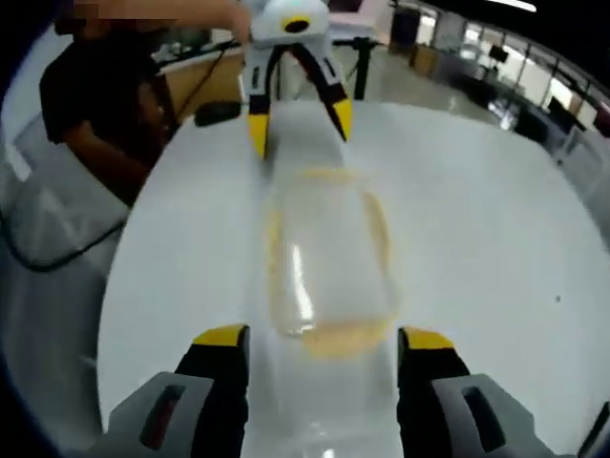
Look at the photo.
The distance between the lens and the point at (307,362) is 5.8 in.
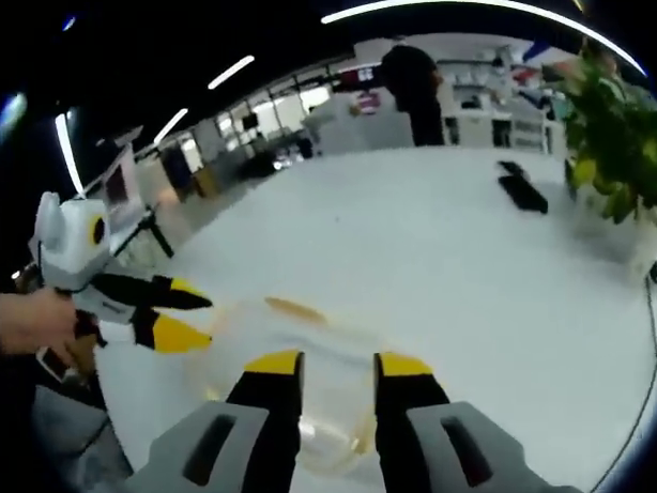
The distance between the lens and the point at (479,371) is 6.0 in.
